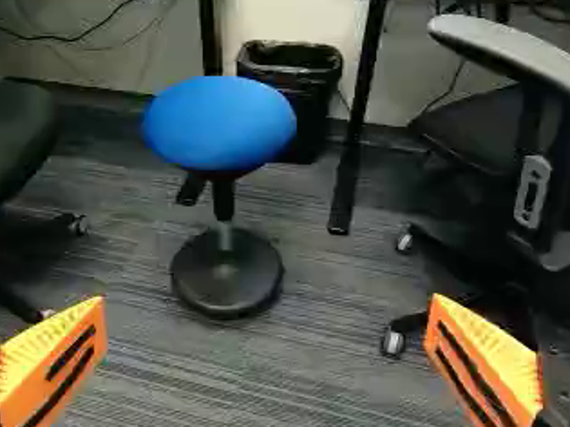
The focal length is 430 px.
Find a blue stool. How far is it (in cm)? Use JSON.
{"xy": [216, 127], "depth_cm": 82.3}
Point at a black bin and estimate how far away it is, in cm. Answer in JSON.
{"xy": [304, 73], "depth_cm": 148.1}
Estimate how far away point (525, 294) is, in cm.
111.7
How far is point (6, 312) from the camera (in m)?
1.187
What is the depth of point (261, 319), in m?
1.181
